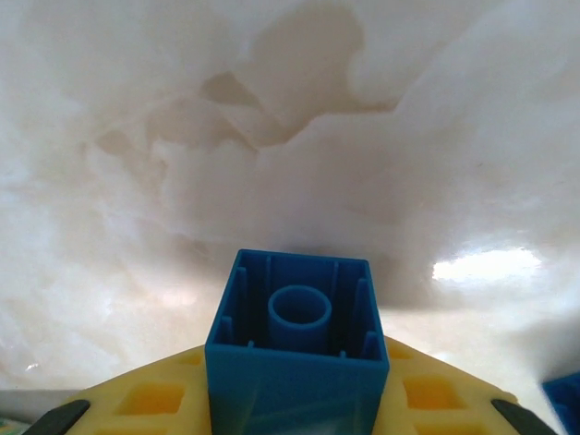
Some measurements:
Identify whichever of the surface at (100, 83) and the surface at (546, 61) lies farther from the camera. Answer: The surface at (100, 83).
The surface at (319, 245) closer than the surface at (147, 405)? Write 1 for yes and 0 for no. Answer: 0
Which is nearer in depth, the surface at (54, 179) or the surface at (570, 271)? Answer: The surface at (570, 271).
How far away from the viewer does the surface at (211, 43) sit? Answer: 86 millimetres.
